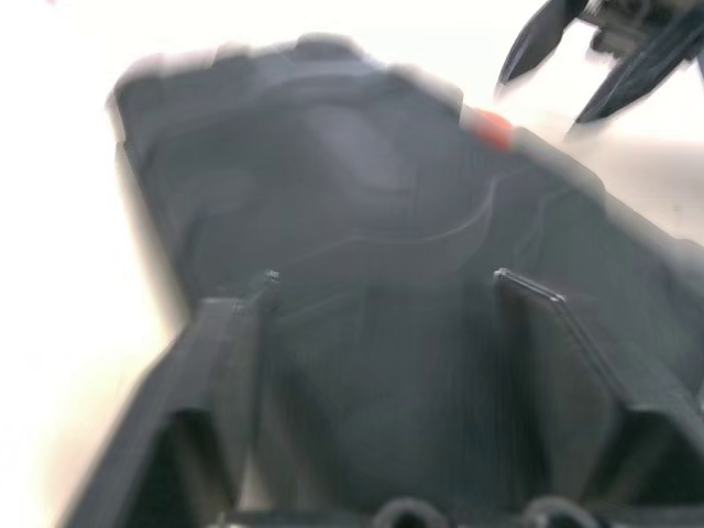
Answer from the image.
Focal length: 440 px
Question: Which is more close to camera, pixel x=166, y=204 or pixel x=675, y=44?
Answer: pixel x=166, y=204

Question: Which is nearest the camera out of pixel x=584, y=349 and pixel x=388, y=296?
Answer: pixel x=584, y=349

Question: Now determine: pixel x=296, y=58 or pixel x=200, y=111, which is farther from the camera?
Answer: pixel x=296, y=58

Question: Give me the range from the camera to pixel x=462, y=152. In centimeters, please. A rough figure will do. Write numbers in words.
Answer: seventeen centimetres

